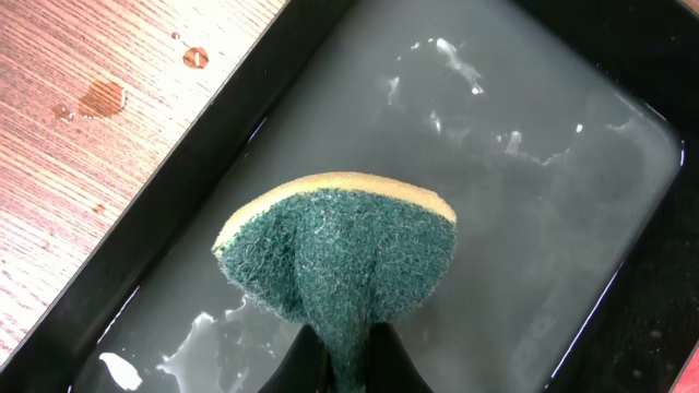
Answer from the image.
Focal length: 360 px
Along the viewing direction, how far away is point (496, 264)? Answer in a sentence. It's 16 cm away.
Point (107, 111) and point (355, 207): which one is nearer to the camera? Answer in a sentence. The closer one is point (355, 207).
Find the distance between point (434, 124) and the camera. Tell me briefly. Depth: 16 cm.
